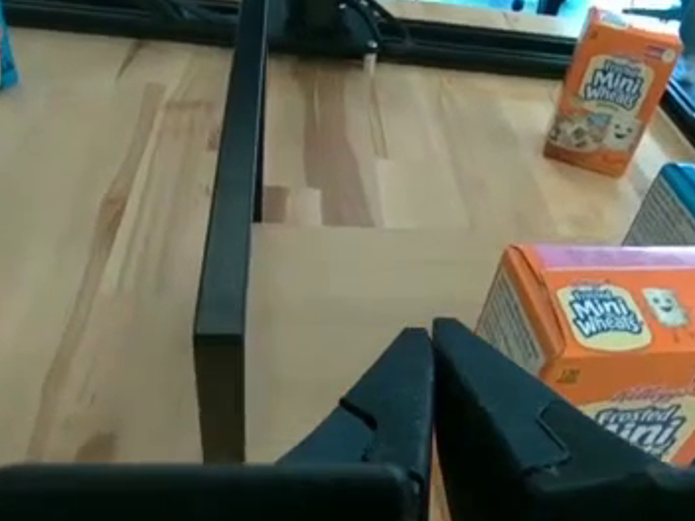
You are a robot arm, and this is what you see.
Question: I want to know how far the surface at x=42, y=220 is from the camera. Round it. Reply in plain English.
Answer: I'd say 0.42 meters.

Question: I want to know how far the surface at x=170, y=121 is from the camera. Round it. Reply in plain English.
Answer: I'd say 0.52 meters.

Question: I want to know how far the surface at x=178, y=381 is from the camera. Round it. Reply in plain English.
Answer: I'd say 0.34 meters.

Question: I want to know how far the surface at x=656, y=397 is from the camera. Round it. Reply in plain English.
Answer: I'd say 0.18 meters.

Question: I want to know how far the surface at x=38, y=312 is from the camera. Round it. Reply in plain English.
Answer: I'd say 0.36 meters.

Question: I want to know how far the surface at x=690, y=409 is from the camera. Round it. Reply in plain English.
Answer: I'd say 0.19 meters.

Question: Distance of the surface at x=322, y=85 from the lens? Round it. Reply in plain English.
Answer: Looks like 0.60 meters.

